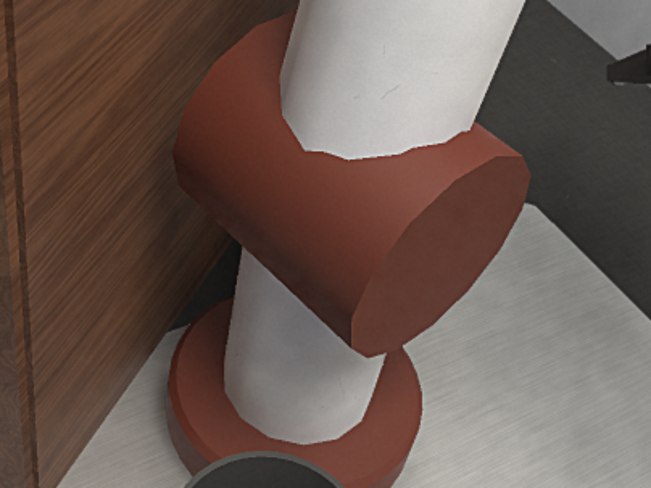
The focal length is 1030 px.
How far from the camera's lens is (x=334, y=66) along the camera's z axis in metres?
0.39

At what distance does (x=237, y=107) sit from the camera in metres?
0.44

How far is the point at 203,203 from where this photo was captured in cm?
47.2

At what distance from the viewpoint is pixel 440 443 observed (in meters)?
0.61

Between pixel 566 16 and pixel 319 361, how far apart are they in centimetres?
58.1

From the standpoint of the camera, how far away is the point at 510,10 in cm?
38.4

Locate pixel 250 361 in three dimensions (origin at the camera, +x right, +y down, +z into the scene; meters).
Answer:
(-0.038, 0.060, 0.521)

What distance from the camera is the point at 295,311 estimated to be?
477 millimetres

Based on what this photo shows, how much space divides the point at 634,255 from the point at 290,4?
12.61 inches

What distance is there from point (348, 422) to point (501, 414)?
0.400 feet

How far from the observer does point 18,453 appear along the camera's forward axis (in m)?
0.49

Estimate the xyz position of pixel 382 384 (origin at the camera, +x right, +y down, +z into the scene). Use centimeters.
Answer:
(3.2, 7.9, 58.8)

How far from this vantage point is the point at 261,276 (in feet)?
1.57

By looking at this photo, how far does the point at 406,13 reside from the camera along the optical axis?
0.37 m

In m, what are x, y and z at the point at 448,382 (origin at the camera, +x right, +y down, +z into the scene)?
(0.075, 0.085, 0.641)
